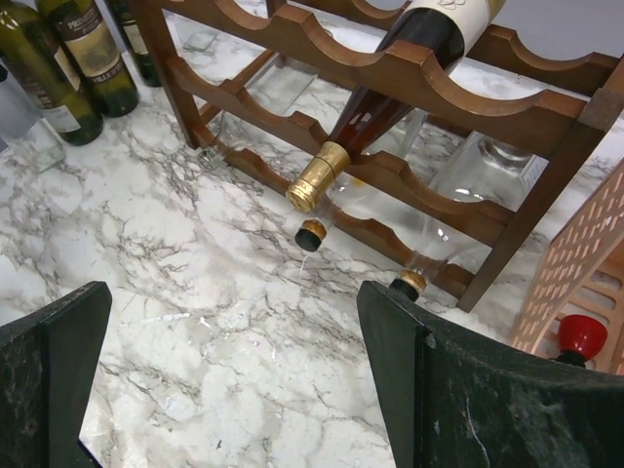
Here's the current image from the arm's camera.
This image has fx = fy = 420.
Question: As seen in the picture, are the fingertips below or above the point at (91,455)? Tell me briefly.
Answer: In the picture, the fingertips are above the point at (91,455).

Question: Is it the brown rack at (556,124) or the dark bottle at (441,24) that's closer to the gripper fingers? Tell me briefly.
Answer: Pretty sure it's the brown rack.

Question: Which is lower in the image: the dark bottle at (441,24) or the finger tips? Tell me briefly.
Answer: The finger tips are lower in the image.

